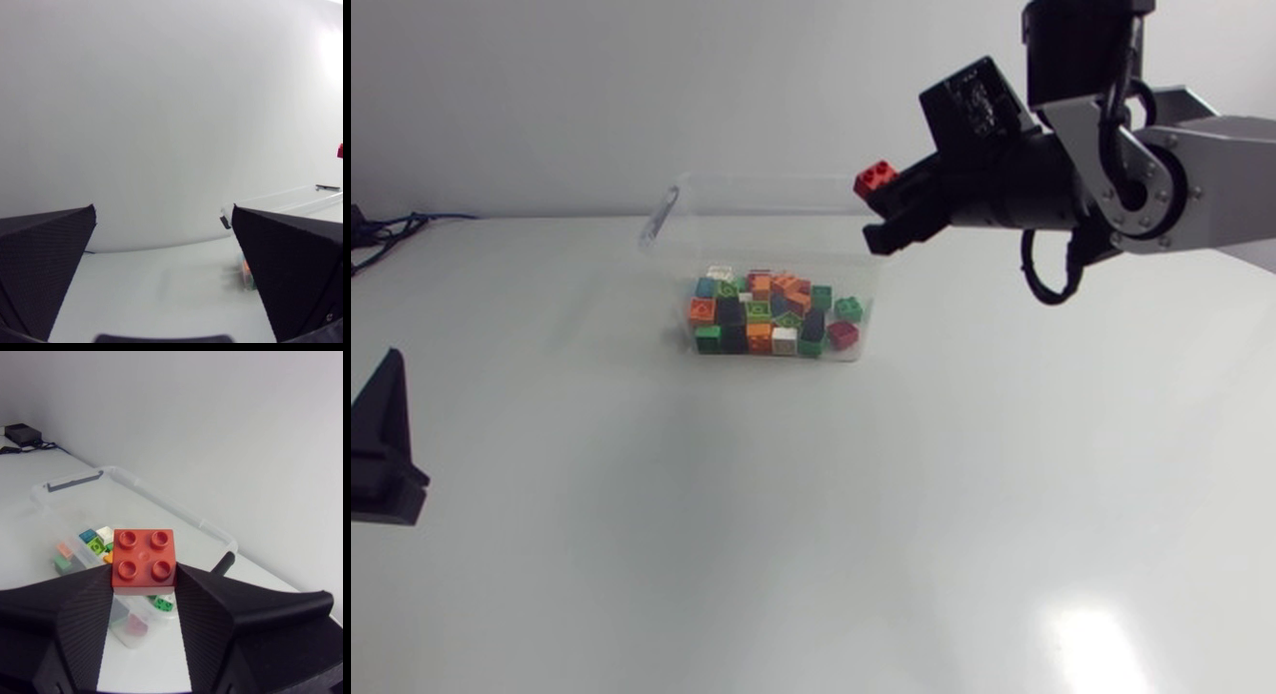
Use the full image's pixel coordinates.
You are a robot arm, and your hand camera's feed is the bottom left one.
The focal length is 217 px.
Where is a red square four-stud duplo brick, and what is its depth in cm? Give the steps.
Pixel: (143, 561)
Edge pixels: (143, 529), (143, 595)
Span in pixels = 595 − 529 = 66 px
Actual span ≈ 3.2 cm
Distance from the camera = focal length × actual span ÷ span in pixels = 217 × 3.2 ÷ 66 = 10.5 cm
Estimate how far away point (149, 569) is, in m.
0.099
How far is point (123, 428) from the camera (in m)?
0.671
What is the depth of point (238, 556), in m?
0.553
